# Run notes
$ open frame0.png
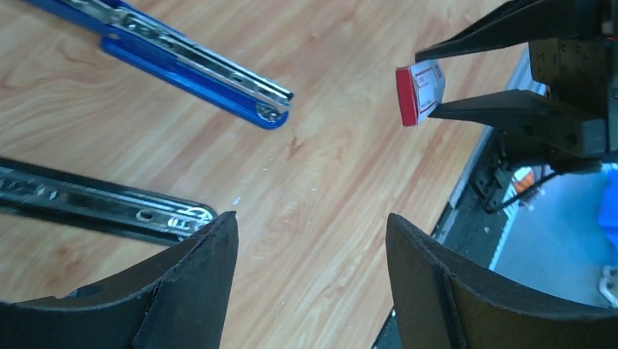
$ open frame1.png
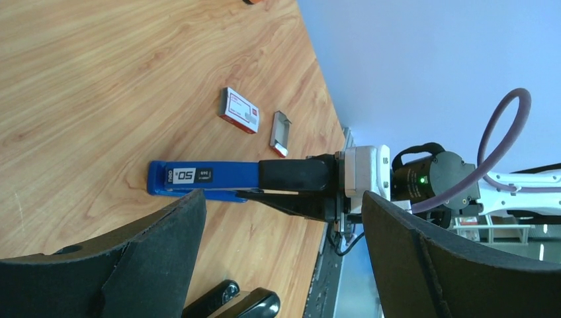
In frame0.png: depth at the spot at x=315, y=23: 37.5 cm
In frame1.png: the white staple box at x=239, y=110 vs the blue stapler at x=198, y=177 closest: the blue stapler
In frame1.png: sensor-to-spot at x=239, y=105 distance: 38.1 cm
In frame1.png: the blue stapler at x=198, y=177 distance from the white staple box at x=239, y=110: 14.5 cm
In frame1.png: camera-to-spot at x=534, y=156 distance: 78.2 cm
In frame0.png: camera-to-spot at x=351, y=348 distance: 37.1 cm
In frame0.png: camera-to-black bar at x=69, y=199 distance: 22.7 cm
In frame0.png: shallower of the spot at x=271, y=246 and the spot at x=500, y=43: the spot at x=500, y=43
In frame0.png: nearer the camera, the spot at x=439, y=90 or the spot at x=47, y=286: the spot at x=47, y=286
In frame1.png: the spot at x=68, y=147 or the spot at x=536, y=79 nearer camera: the spot at x=68, y=147
